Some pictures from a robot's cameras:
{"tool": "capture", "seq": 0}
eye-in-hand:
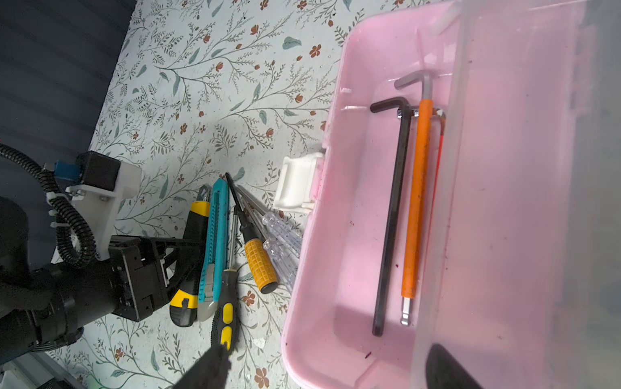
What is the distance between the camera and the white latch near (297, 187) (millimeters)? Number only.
248

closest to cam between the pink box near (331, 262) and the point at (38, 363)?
pink box near (331, 262)

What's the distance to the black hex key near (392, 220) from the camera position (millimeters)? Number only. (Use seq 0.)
234

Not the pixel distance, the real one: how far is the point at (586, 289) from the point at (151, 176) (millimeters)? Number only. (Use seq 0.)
527

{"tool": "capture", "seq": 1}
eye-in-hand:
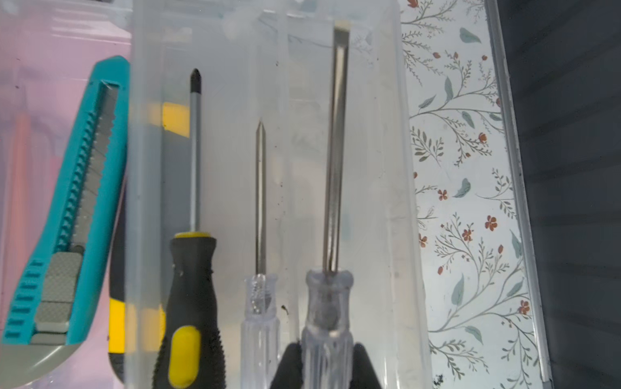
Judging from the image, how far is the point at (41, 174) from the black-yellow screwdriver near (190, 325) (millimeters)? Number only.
197

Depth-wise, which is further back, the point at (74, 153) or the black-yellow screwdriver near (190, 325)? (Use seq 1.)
point at (74, 153)

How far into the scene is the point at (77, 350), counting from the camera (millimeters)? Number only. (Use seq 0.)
434

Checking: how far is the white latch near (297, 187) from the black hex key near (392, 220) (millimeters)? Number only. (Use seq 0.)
89

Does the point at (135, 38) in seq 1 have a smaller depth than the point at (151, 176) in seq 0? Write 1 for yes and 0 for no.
1

